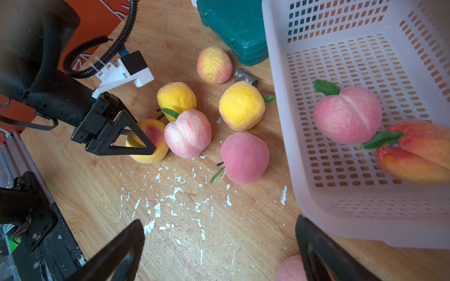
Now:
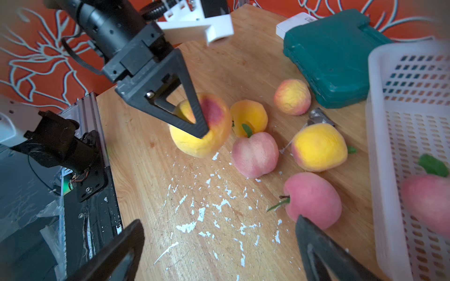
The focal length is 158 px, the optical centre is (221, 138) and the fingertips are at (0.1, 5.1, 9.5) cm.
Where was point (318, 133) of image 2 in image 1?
[233, 93]
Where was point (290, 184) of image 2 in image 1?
[221, 149]
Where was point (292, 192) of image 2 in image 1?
[223, 156]
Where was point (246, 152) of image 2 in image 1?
[174, 135]
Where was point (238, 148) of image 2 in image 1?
[167, 134]
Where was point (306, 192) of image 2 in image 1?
[232, 152]
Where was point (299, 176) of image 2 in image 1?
[227, 139]
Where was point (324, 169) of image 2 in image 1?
[250, 124]
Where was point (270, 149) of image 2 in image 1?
[196, 124]
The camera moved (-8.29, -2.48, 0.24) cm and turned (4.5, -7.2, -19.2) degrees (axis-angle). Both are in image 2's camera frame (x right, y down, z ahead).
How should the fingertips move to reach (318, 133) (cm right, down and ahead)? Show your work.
Match in image 1: (233, 93)
Lens distortion: small
With the camera's turn undone = (233, 93) rotated by (-4.5, 7.2, 19.2) degrees = (265, 115)
Parallax in x = 265 − 318 = -53 px
Pixels from centre = 265 − 221 = 44 px
Depth = (focal length × move right − pixels from centre × move ahead) ÷ parallax = (158 × (-8.29) − 44 × 0.24) ÷ (-53) = (-1309.82 − 10.56) ÷ (-53) = -1320.38 ÷ (-53) = 24.9 cm
Right of the camera = (x − centre x) × depth ÷ focal length = (318 − 221) × 24.9 ÷ 158 = 15.3 cm
Down from the camera = (y − centre y) × depth ÷ focal length = (133 − 138) × 24.9 ÷ 158 = -0.8 cm
From the fingertips = (right, down, depth) − fingertips = (15.3, -0.8, 24.9) − (0.1, 5.1, 9.5) = (15.2, -5.9, 15.4) cm
Between the fingers? no
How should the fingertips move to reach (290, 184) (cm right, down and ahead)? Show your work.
Match in image 1: (221, 149)
Lens distortion: small
With the camera's turn undone = (221, 149) rotated by (-4.5, 7.2, 19.2) degrees = (235, 164)
Parallax in x = 235 − 290 = -55 px
Pixels from centre = 235 − 221 = 14 px
Depth = (focal length × move right − pixels from centre × move ahead) ÷ parallax = (158 × (-8.29) − 14 × 0.24) ÷ (-55) = (-1309.82 − 3.36) ÷ (-55) = -1313.18 ÷ (-55) = 23.9 cm
Right of the camera ≈ 10.4 cm
Down from the camera ≈ 6.5 cm
From the fingertips = (right, down, depth) − fingertips = (10.4, 6.5, 23.9) − (0.1, 5.1, 9.5) = (10.3, 1.4, 14.4) cm
Between the fingers? no
